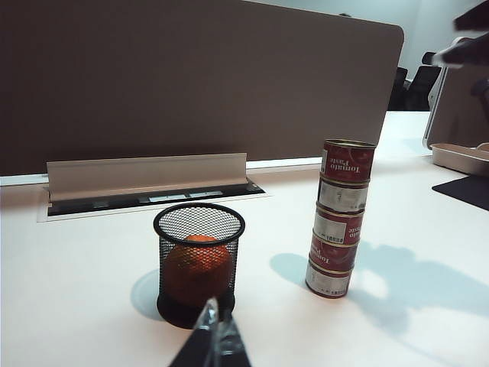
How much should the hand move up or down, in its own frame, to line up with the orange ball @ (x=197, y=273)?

down by 15.2 centimetres

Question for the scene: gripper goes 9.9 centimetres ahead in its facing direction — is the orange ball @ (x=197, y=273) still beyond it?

yes

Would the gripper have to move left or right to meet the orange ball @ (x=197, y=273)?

left

